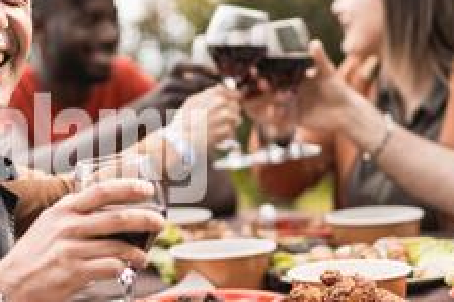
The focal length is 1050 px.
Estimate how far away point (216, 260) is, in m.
2.555
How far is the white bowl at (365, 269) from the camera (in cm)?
223.2
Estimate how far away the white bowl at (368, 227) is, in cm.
301.8
